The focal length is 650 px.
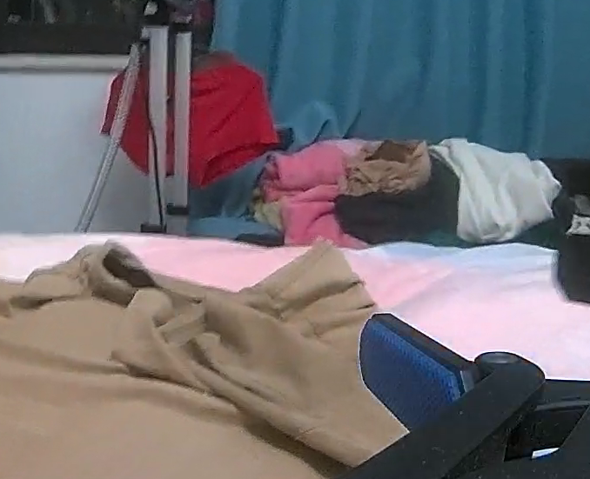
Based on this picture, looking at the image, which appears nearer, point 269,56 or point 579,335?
point 579,335

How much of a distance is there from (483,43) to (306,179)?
0.696m

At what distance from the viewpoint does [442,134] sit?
1.792m

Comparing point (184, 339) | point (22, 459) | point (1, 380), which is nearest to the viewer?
point (22, 459)

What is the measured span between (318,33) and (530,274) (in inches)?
44.54

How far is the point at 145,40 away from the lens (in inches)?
46.66

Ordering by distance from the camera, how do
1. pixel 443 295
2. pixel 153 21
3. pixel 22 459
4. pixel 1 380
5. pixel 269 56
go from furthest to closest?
1. pixel 269 56
2. pixel 153 21
3. pixel 443 295
4. pixel 1 380
5. pixel 22 459

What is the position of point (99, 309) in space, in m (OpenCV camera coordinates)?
(-0.157, 0.059, 0.516)

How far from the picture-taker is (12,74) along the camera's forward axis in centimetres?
161.0

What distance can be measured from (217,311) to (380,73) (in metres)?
1.374

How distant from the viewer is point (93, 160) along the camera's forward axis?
168.8cm

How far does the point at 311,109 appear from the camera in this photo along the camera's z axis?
1.675m

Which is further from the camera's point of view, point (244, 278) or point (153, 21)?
point (153, 21)

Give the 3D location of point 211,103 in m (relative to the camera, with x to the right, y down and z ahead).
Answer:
(-0.175, -0.291, 1.369)

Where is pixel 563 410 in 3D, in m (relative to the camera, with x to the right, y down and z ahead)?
(0.043, 0.027, 0.094)

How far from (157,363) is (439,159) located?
3.700 ft

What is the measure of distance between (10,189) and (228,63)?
0.752 metres

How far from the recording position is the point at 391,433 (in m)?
0.394

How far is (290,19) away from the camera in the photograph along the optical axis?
160.6cm

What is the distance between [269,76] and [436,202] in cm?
58.3

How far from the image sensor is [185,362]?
0.442m

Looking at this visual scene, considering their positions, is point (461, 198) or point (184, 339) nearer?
point (184, 339)

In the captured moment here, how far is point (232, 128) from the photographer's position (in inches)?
54.50
